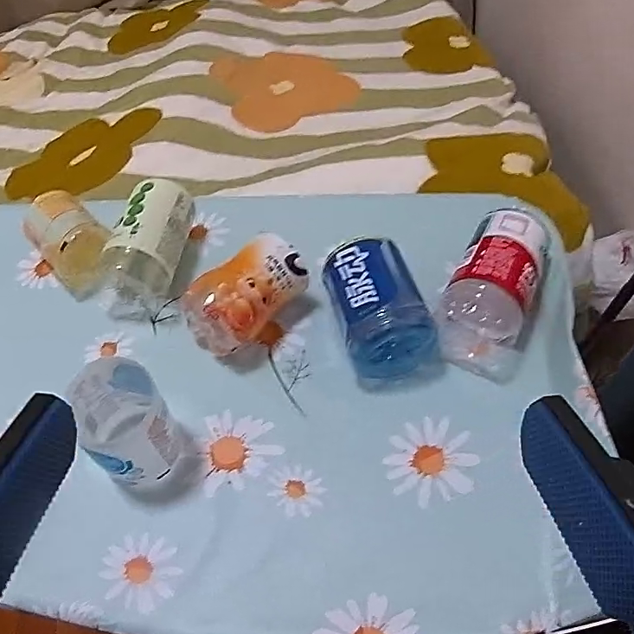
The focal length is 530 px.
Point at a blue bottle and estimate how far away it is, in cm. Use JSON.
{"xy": [381, 310], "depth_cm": 34.5}
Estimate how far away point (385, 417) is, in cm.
35.6
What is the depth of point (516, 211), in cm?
40.6
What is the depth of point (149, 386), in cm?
30.6
